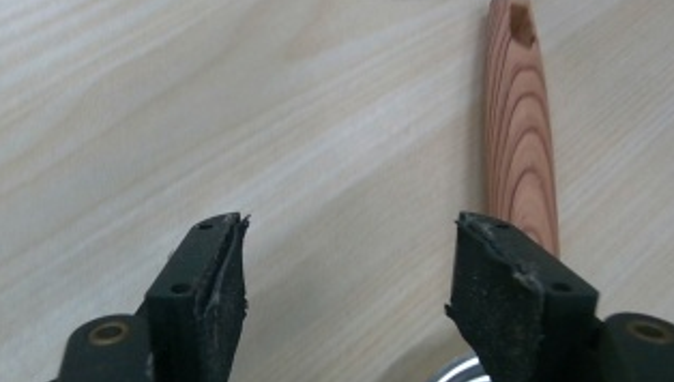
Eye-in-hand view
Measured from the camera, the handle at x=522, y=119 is 16 centimeters away.
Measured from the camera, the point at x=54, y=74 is 15 centimeters away.
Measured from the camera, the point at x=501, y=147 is 15 centimeters away.
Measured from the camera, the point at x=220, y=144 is 15 centimeters away.
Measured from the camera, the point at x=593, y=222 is 16 centimeters away.
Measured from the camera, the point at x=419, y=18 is 18 centimeters away.
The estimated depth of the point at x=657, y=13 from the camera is 21 centimeters.
